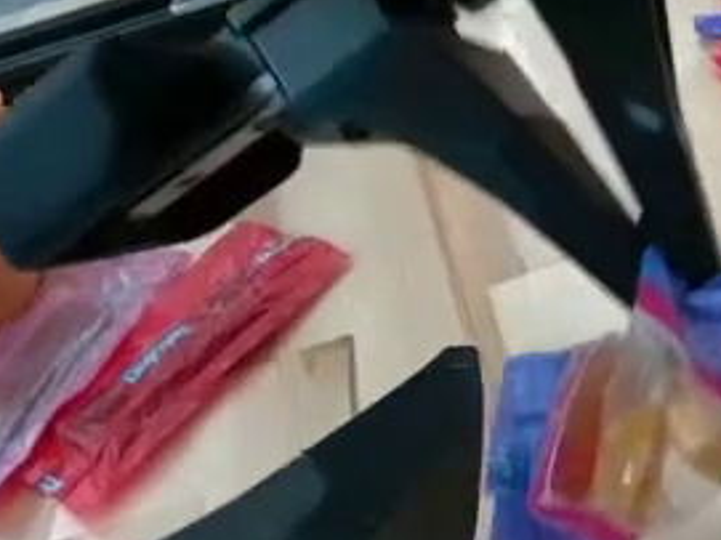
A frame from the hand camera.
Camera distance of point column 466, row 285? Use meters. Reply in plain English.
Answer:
Roughly 0.271 m from the viewpoint.
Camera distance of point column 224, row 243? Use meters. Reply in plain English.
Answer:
Roughly 0.327 m from the viewpoint.
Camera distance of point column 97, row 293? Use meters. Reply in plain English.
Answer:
Roughly 0.332 m from the viewpoint.
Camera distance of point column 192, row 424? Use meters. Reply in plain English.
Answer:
Roughly 0.268 m from the viewpoint.
